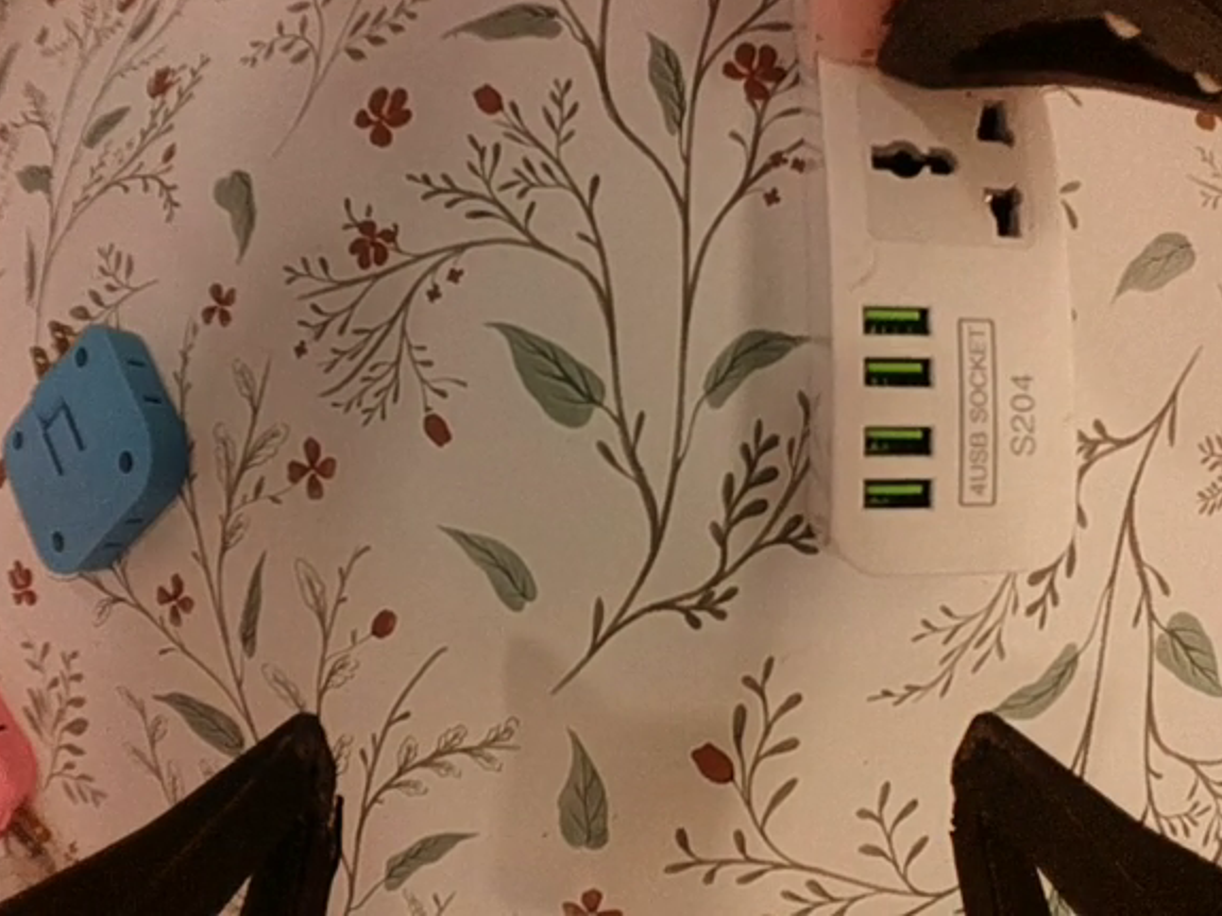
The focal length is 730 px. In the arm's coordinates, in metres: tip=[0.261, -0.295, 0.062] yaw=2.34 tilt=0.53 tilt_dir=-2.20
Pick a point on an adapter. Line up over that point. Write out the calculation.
Adapter: pixel (942, 443)
Where the gripper would land: (672, 655)
Gap right in the picture: about 0.051 m
Gap up in the picture: about 0.045 m
Picture right, in the arm's axes = (cos(yaw), sin(yaw)) = (cos(2.34), sin(2.34)) = (-0.696, 0.718)
Picture up, in the arm's axes = (-sin(yaw), cos(yaw)) = (-0.718, -0.696)
Move = gap right * picture right + gap up * picture up = 0.051 * (-0.696, 0.718) + 0.045 * (-0.718, -0.696) = (-0.068, 0.005) m
New position = tip + move = (0.261, -0.295) + (-0.068, 0.005) = (0.193, -0.290) m
Length of the move = sqrt((-0.068)^2 + 0.005^2) = 0.068 m
Already lined up (within 0.02 m)? 0.068 >= 0.02, so no
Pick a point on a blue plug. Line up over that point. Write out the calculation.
Blue plug: pixel (98, 449)
Where the gripper would land: (672, 655)
Gap right in the picture: about -0.153 m
Gap up in the picture: about 0.043 m
Picture right, in the arm's axes = (cos(yaw), sin(yaw)) = (cos(2.34), sin(2.34)) = (-0.696, 0.718)
Picture up, in the arm's axes = (-sin(yaw), cos(yaw)) = (-0.718, -0.696)
Move = gap right * picture right + gap up * picture up = -0.153 * (-0.696, 0.718) + 0.043 * (-0.718, -0.696) = (0.076, -0.140) m
New position = tip + move = (0.261, -0.295) + (0.076, -0.140) = (0.337, -0.435) m
Length of the move = sqrt(0.076^2 + (-0.140)^2) = 0.159 m
Already lined up (within 0.02 m)? 0.159 >= 0.02, so no
